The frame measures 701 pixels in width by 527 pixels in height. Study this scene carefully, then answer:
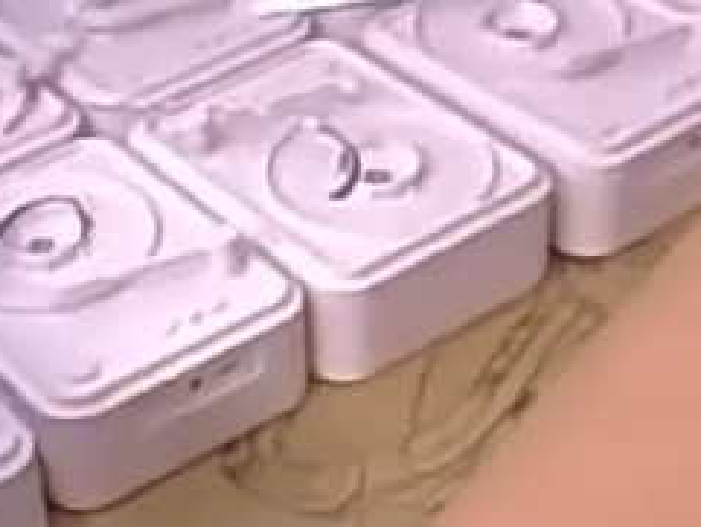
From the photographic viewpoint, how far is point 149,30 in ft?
2.402

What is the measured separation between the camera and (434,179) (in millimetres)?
661

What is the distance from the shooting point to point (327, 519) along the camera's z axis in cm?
59.1

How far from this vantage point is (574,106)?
690 millimetres

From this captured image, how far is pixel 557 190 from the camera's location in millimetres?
670

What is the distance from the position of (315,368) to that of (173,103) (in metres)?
0.120

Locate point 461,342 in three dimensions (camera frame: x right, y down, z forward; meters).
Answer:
(0.035, 0.026, 0.648)

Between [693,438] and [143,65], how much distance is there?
0.372 meters

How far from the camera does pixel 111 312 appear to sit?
1.971ft

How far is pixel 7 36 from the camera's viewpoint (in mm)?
725

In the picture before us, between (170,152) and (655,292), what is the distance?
291 millimetres

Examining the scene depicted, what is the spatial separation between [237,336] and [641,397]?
22.7cm

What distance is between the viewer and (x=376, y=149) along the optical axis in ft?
2.213

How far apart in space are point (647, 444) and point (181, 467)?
25.2 cm

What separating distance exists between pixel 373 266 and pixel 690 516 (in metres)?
0.262

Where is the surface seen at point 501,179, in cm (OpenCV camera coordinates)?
(4.8, -2.7, 65.7)

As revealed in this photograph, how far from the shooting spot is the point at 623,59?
70.3 cm

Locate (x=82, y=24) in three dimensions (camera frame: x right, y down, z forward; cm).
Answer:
(-10.0, -8.9, 73.2)
